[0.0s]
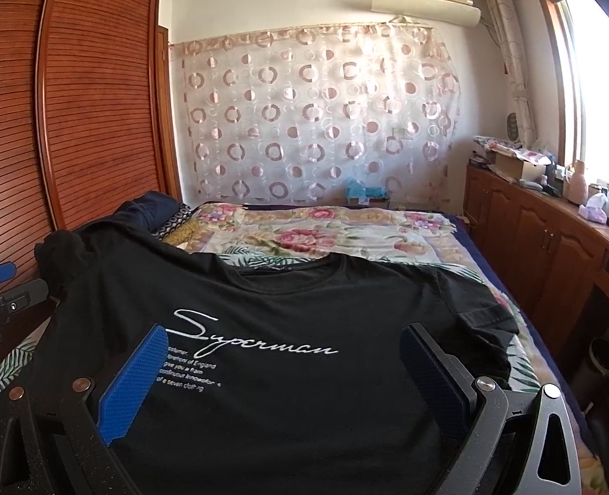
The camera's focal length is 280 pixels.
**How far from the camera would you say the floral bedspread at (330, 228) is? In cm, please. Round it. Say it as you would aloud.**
One hundred twenty-five centimetres

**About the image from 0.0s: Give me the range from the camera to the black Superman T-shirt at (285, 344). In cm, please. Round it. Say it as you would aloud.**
Twenty-eight centimetres

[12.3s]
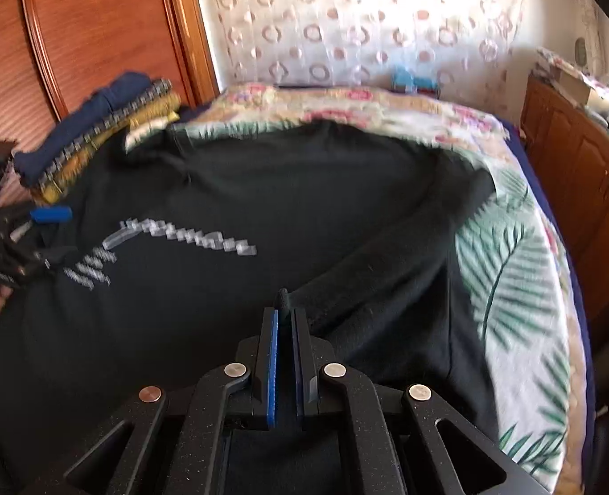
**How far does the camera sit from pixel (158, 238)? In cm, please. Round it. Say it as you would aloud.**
Nineteen centimetres

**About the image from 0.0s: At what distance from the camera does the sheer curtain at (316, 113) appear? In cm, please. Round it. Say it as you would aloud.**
One hundred eighty-seven centimetres

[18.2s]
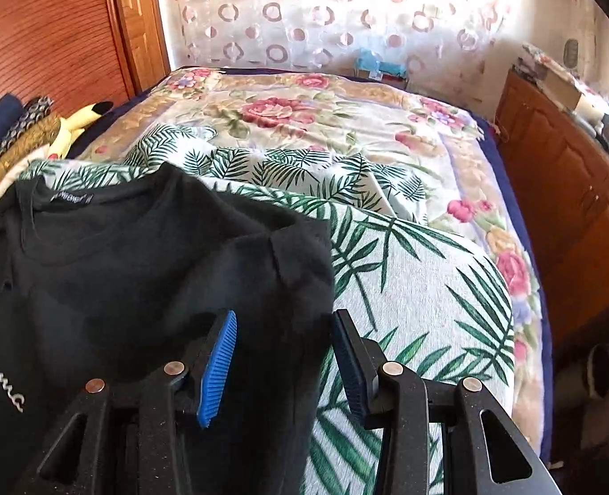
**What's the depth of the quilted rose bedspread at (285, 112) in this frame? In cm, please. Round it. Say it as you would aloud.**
Seventy-five centimetres

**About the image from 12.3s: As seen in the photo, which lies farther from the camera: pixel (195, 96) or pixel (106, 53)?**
Pixel (195, 96)

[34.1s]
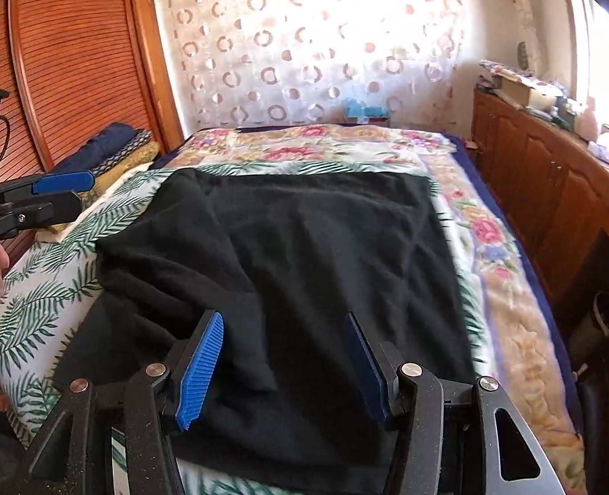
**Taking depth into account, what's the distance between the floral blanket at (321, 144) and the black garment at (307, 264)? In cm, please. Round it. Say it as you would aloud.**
One hundred seven centimetres

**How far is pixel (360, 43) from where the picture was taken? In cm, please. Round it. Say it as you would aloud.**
One hundred fifty centimetres

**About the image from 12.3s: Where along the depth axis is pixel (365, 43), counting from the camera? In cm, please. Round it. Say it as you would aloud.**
One hundred forty-four centimetres

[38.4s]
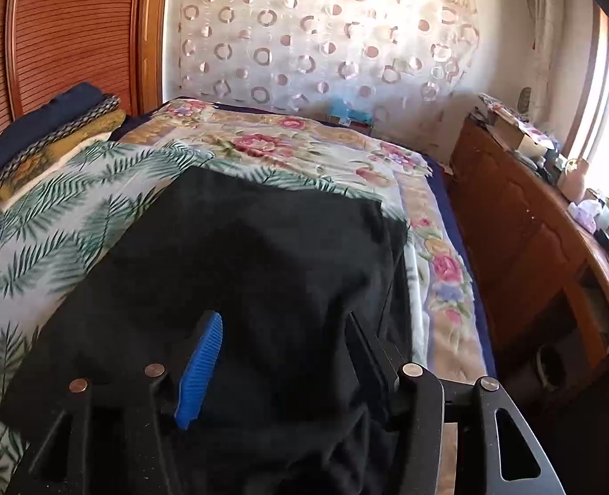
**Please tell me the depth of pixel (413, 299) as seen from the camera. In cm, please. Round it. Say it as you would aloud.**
Twenty-six centimetres

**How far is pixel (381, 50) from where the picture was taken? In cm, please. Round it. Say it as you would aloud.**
One hundred forty-six centimetres

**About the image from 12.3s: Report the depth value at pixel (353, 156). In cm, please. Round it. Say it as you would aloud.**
Twenty-four centimetres

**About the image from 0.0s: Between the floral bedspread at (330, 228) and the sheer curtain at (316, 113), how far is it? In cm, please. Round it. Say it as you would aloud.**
One hundred ten centimetres

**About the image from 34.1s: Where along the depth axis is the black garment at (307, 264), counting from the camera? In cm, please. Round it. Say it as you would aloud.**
Twenty-two centimetres

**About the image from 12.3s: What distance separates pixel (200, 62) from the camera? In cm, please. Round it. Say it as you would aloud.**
One hundred sixty-seven centimetres

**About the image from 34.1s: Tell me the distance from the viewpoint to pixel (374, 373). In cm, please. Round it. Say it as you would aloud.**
Eight centimetres

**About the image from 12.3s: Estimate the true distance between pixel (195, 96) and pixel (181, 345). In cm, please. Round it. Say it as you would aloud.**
One hundred thirty-nine centimetres

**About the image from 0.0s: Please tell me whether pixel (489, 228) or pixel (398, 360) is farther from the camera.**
Pixel (489, 228)

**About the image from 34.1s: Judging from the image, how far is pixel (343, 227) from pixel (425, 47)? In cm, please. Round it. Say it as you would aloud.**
One hundred ninety-four centimetres

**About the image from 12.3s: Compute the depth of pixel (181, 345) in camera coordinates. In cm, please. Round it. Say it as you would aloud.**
Fourteen centimetres

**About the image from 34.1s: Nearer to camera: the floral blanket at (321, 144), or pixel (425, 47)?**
The floral blanket at (321, 144)

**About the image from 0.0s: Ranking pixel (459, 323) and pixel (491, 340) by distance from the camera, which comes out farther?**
Pixel (459, 323)

